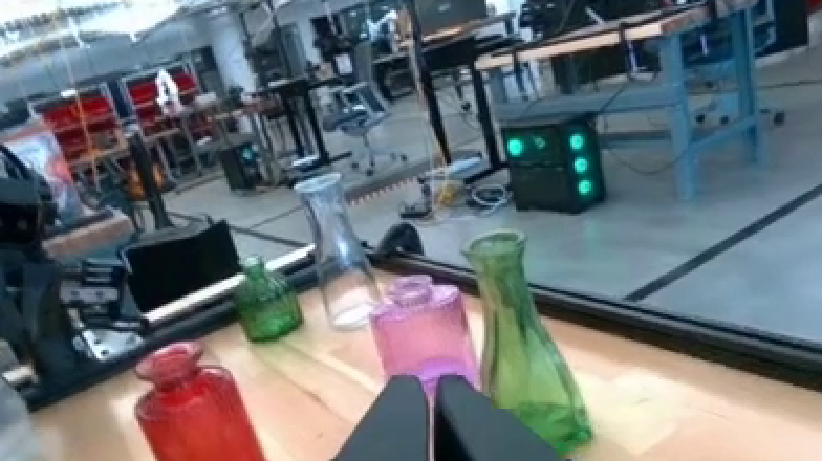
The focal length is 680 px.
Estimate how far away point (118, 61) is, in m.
5.068
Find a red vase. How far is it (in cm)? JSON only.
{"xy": [191, 407], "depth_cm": 31.8}
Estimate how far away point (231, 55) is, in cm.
519.8
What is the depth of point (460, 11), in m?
4.452
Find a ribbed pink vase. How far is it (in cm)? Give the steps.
Location: (420, 321)
Edge pixels: (378, 345), (466, 326)
Size in pixels = √((466 − 378)² + (345 − 326)²) = 90 px
Actual size ≈ 6.5 cm
Distance = focal length × actual size ÷ size in pixels = 680 × 6.5 ÷ 90 = 49.1 cm
